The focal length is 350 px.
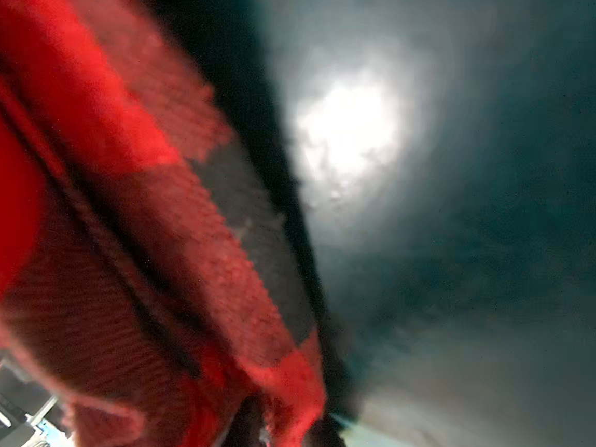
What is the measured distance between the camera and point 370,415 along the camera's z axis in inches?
3.48

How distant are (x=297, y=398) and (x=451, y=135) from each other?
63mm

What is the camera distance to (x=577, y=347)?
0.045 meters

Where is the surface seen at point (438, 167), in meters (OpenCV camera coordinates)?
(0.015, -0.006, 0.039)

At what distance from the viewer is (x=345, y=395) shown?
0.290 feet

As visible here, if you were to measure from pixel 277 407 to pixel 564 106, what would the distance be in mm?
75

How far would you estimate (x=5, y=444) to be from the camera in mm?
328

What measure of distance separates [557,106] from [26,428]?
19.19 inches

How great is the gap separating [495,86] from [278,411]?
76 millimetres

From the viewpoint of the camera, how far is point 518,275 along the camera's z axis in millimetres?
43

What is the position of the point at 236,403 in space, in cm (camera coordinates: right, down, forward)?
(-1.5, 4.0, 8.4)

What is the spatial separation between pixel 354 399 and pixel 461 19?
0.262 ft

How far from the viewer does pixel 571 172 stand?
1.31 inches

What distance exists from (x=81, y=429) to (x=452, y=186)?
3.13 inches

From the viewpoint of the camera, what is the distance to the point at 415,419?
3.07 inches

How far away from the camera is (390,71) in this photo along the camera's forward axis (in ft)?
0.114

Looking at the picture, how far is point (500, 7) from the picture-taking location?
28mm

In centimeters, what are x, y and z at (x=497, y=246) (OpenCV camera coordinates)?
(2.2, 0.2, 4.2)
